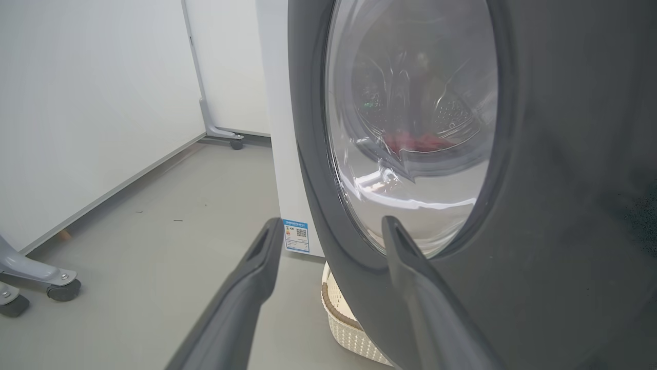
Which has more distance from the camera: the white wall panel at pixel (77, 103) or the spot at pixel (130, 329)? The white wall panel at pixel (77, 103)
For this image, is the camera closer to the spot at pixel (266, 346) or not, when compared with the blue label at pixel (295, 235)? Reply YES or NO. YES
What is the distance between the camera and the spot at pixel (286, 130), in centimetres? 47.2 centimeters
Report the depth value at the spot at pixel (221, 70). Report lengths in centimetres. 109.6 centimeters
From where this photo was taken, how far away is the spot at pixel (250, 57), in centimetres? 103.1 centimeters
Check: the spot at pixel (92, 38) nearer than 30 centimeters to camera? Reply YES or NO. NO
